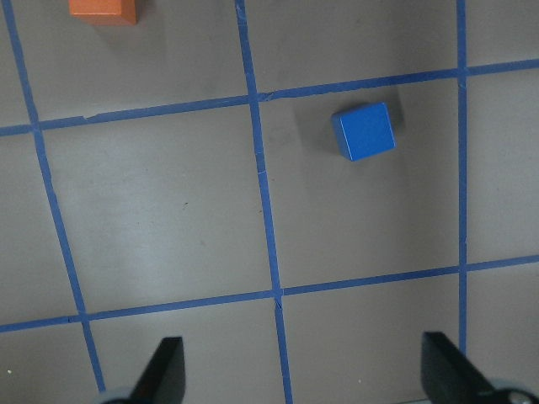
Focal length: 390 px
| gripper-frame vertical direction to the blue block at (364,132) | up |
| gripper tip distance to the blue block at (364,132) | 11.3 in |
